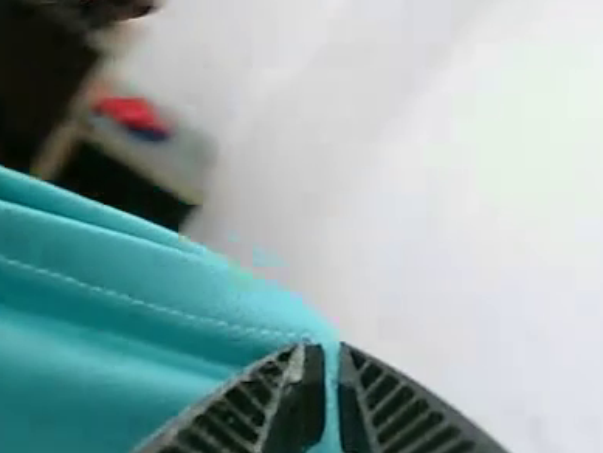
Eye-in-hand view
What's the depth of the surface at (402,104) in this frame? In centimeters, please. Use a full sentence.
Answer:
The camera sees the surface at (402,104) at a depth of 118.9cm.
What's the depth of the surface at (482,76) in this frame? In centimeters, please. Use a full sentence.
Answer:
The camera sees the surface at (482,76) at a depth of 103.5cm.
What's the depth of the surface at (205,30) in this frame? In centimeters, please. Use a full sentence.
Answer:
The camera sees the surface at (205,30) at a depth of 162.4cm.
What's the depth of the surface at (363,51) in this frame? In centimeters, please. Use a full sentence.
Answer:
The camera sees the surface at (363,51) at a depth of 139.6cm.
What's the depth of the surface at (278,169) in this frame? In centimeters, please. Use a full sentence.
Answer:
The camera sees the surface at (278,169) at a depth of 145.4cm.
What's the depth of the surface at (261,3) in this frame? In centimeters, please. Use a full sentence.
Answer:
The camera sees the surface at (261,3) at a depth of 158.5cm.
